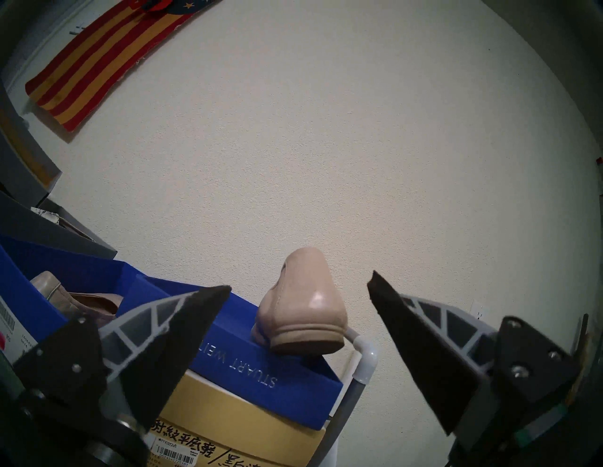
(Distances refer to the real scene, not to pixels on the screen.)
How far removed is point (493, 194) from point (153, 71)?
40.68 inches

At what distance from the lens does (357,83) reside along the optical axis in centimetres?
60.5

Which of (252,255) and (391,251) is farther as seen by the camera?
(391,251)

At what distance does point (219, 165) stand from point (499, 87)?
113.1 centimetres

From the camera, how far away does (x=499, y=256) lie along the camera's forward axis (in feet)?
1.96

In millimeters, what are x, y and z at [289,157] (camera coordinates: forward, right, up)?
(533, -19, 170)

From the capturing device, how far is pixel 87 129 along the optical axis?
460mm

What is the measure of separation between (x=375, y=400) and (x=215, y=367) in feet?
1.64

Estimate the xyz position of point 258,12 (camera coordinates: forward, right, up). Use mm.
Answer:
(599, -121, 668)

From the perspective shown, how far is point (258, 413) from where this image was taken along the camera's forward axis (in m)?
0.14

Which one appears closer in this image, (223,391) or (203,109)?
(223,391)

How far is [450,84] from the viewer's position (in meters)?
0.68

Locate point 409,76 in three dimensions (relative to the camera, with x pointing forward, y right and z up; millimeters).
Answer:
(647, 348, 479)

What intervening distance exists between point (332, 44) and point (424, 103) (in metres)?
0.33

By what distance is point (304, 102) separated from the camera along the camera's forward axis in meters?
0.56

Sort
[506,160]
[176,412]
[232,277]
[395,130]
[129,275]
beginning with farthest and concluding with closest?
1. [506,160]
2. [395,130]
3. [232,277]
4. [129,275]
5. [176,412]

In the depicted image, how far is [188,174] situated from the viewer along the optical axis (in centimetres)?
48.7

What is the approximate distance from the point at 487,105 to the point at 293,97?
73.2 cm

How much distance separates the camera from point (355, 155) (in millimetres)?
564

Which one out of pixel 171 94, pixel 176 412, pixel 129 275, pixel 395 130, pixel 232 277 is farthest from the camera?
pixel 395 130

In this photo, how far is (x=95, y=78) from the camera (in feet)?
1.56

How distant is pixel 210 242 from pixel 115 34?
0.71 metres
